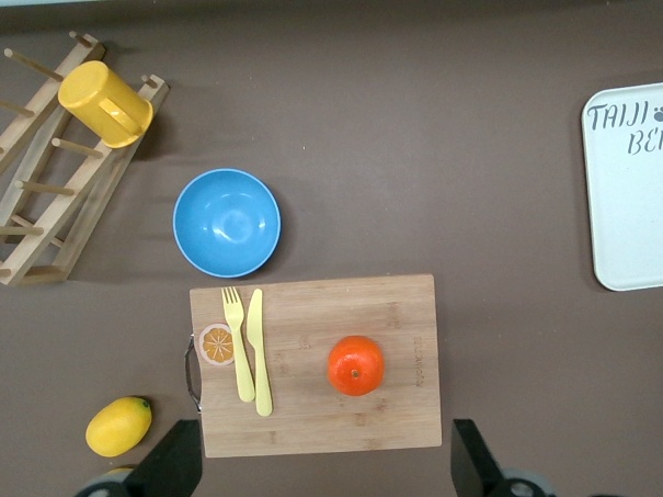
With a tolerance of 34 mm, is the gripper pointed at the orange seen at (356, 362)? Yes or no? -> no
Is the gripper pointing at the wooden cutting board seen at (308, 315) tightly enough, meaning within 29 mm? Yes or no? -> no
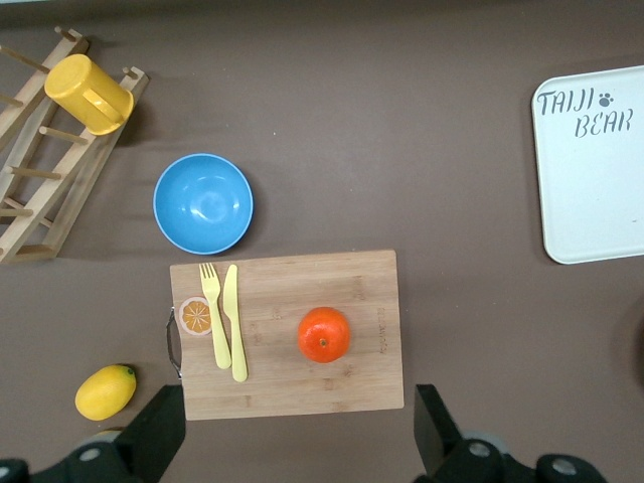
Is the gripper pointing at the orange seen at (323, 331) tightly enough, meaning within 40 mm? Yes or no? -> no
